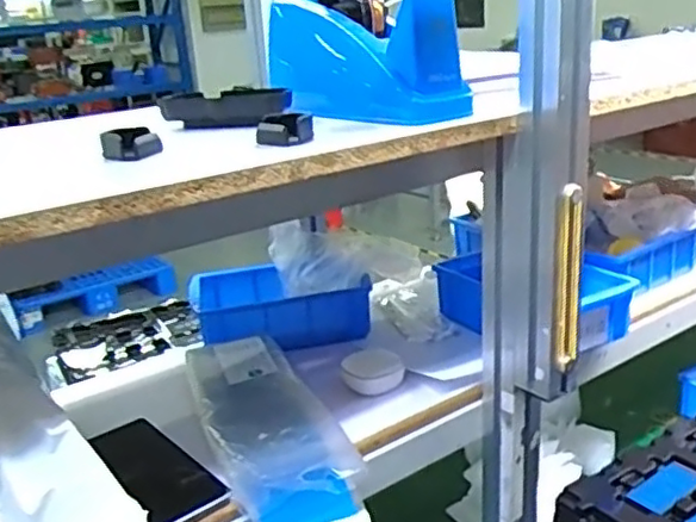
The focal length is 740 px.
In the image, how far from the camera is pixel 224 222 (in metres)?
0.51

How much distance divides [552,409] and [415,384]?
1.205 ft

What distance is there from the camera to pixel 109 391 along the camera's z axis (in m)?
0.75

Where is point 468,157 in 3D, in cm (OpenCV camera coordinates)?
(10.4, -8.9, 64.2)

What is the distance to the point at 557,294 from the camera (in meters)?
0.63

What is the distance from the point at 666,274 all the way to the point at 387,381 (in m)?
0.44

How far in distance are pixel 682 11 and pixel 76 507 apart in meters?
1.75

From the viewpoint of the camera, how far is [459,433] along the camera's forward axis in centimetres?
71.8

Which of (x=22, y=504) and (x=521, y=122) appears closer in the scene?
(x=22, y=504)

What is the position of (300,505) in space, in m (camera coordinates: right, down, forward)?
(-0.037, 0.191, 0.580)

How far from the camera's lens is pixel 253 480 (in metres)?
0.58

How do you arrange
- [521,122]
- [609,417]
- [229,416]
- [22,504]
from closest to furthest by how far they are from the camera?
[22,504], [521,122], [229,416], [609,417]

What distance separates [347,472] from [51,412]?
9.10 inches

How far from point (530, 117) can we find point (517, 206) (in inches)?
3.04

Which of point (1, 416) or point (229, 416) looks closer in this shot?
point (1, 416)

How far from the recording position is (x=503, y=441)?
0.71 m

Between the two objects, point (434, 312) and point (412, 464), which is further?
point (434, 312)

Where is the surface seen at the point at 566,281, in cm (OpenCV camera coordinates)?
(18.4, 1.8, 62.7)

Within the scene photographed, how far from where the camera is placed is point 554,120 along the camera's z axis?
1.953ft

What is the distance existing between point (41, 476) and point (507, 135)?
432 mm

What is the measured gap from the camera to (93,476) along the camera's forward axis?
1.530ft

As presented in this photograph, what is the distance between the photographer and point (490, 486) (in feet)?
2.48

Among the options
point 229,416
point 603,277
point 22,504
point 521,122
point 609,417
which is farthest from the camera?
point 609,417
